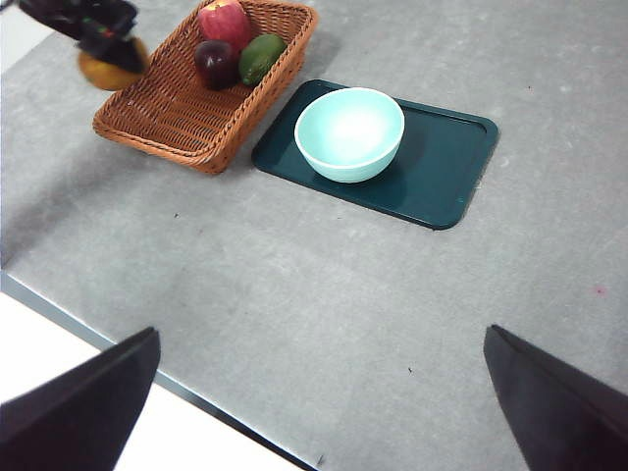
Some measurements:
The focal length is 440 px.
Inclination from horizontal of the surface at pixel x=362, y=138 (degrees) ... 29
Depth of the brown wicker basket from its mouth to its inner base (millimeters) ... 54
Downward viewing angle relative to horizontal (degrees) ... 57
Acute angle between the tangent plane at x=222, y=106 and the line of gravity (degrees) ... 89
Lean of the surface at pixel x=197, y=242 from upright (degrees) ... 90
